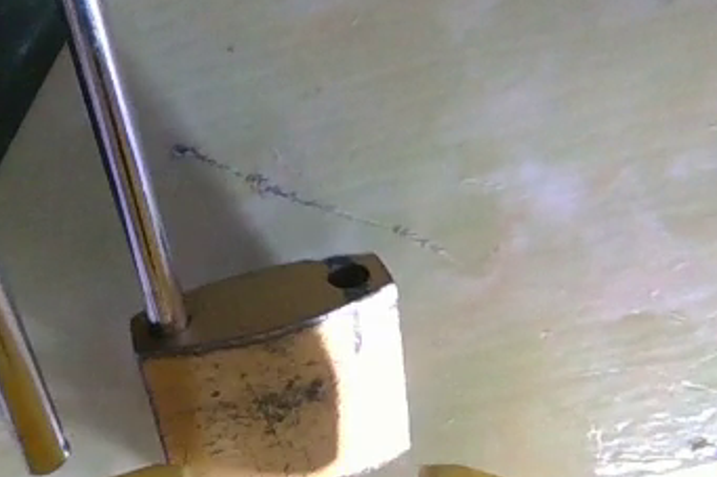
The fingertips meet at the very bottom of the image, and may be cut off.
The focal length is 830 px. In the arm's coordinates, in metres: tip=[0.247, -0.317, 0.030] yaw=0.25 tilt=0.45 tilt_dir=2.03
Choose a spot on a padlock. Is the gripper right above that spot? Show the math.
Padlock: at (274, 377)
Going straight down, the gripper lands at: (303, 455)
Offset right in the picture: about -0.003 m
Offset up in the picture: about 0.011 m
Picture right, in the arm's axes = (cos(yaw), sin(yaw)) = (cos(0.25), sin(0.25)) = (0.969, 0.247)
Picture up, in the arm's axes = (-sin(yaw), cos(yaw)) = (-0.247, 0.969)
Move = offset right * picture right + offset up * picture up = -0.003 * (0.969, 0.247) + 0.011 * (-0.247, 0.969) = (-0.006, 0.010) m
Goal = tip + move = (0.247, -0.317) + (-0.006, 0.010) = (0.241, -0.307) m
Length of the move = sqrt((-0.006)^2 + 0.010^2) = 0.012 m
Lined up (within 0.02 m)? 0.012 < 0.02, so yes
